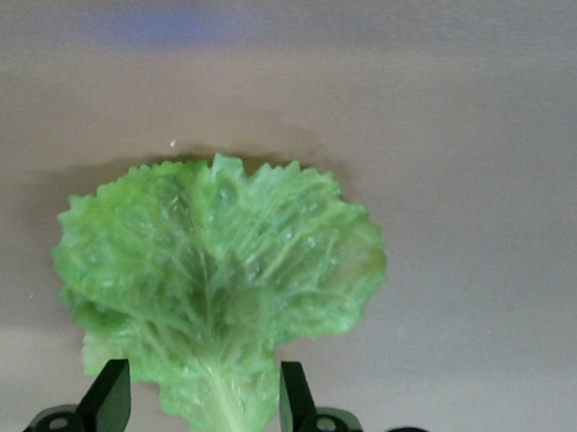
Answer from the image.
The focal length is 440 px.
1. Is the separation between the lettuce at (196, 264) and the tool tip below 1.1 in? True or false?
False
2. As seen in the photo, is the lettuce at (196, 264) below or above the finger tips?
Above
